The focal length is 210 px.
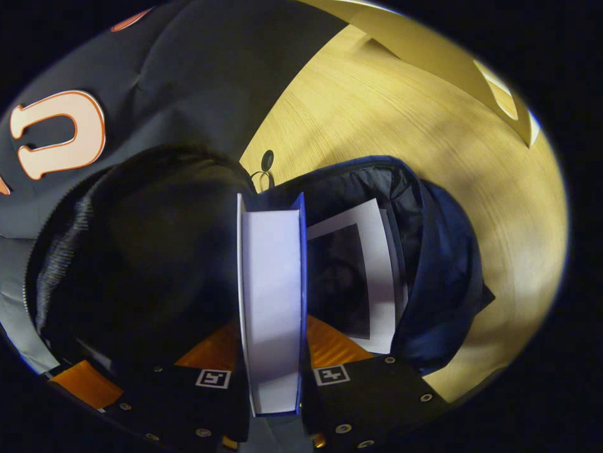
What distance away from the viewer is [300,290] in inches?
4.20

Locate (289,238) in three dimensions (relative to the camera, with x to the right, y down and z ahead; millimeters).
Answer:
(-6, 7, 111)

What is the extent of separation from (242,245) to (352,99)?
309 mm

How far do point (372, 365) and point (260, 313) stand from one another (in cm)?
6.8

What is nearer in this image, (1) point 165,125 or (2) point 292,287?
(2) point 292,287

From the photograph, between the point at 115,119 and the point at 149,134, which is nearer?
the point at 115,119

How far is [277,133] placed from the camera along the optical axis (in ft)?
1.395

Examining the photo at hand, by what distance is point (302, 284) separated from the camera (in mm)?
106

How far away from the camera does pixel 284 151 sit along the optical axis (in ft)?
1.328

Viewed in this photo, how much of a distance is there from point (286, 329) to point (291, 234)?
62 mm

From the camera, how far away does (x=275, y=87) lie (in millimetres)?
373

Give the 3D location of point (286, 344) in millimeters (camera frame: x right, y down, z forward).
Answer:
(-6, 77, 98)

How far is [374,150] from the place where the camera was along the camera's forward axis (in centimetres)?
24.3

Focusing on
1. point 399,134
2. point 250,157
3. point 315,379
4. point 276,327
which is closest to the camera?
point 315,379

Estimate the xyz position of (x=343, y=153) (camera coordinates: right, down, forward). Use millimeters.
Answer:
(67, -125, 285)

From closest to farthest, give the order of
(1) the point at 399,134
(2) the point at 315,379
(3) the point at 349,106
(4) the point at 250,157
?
(2) the point at 315,379
(1) the point at 399,134
(3) the point at 349,106
(4) the point at 250,157

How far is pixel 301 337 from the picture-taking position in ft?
0.323

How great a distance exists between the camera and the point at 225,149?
52.5cm

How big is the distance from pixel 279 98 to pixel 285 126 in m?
0.110

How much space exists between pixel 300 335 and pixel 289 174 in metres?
0.352

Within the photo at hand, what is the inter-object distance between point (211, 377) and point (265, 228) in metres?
0.091

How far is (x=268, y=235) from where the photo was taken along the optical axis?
0.109 m

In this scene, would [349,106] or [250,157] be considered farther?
[250,157]
